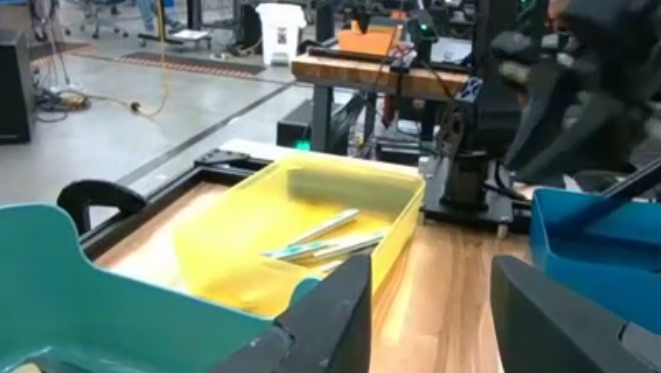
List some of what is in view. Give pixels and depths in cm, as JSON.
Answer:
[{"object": "green bin", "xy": [7, 297], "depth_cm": 40.9}]

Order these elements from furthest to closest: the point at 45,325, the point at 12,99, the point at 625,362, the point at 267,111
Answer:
1. the point at 267,111
2. the point at 12,99
3. the point at 45,325
4. the point at 625,362

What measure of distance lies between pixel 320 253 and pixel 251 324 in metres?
0.237

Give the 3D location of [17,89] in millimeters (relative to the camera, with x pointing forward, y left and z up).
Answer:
(3152, 1725, 535)

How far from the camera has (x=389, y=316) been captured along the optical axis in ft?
1.637

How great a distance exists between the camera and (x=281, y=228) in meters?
0.657

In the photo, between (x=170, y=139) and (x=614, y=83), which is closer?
(x=614, y=83)

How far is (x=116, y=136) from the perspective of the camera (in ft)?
11.108

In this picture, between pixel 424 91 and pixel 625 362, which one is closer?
pixel 625 362

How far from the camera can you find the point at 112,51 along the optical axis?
17.488 feet

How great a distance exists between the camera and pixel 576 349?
0.218 ft

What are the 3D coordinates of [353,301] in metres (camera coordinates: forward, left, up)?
(0.081, -0.004, -0.017)

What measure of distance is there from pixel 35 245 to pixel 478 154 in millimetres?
480

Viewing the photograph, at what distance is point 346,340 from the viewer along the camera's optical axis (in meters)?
0.071

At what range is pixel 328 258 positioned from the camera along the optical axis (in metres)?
0.583

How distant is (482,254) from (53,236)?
17.01 inches

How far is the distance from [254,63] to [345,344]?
5449mm

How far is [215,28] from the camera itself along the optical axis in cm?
559.3
